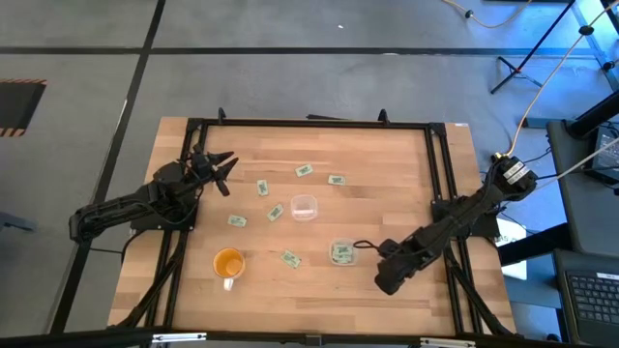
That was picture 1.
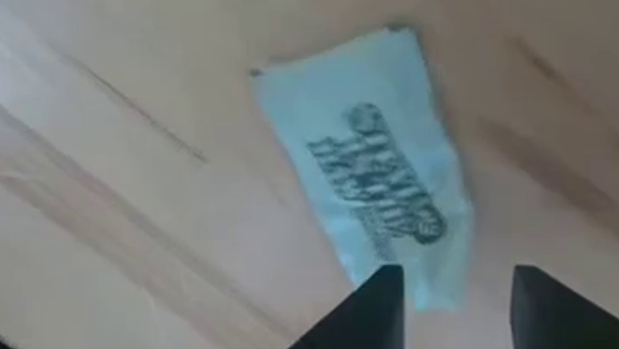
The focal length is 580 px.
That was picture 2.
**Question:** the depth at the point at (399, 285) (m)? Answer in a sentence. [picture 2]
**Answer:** I'd estimate 0.084 meters.

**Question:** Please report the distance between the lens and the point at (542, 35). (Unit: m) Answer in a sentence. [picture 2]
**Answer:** I'd say 0.086 meters.

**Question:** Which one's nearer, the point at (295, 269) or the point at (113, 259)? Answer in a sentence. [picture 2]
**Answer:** The point at (295, 269) is nearer the lens.

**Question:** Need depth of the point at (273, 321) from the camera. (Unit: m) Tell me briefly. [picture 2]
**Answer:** Somewhere near 0.144 meters.

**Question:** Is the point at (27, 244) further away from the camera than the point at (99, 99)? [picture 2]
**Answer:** Yes

